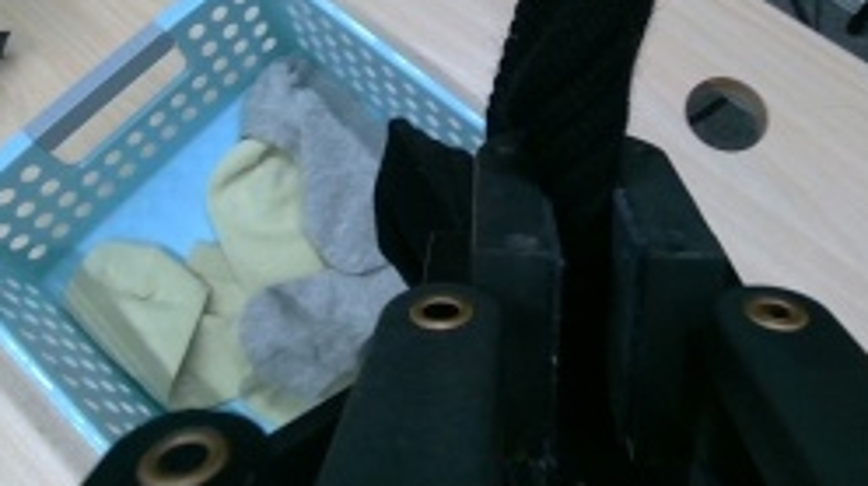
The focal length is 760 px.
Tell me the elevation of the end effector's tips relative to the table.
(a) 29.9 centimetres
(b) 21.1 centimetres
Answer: (a)
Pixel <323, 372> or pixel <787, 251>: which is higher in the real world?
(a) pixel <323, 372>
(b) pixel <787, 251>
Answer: (a)
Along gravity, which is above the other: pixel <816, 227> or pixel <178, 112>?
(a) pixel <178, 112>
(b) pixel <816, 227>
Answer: (a)
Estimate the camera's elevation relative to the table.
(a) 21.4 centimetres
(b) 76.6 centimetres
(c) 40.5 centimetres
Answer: (c)
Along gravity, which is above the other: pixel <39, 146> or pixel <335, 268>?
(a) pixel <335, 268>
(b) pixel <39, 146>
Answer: (b)
